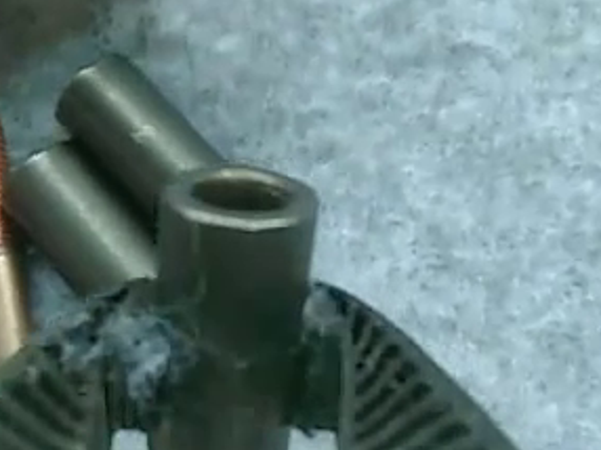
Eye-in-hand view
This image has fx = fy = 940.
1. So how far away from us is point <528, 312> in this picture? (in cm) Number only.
17.5
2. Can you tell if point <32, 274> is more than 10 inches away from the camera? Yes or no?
no
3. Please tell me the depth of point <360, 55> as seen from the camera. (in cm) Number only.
18.3
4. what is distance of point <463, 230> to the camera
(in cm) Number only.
17.8
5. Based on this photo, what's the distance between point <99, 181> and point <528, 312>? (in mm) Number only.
82
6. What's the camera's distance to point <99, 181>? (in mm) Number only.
175
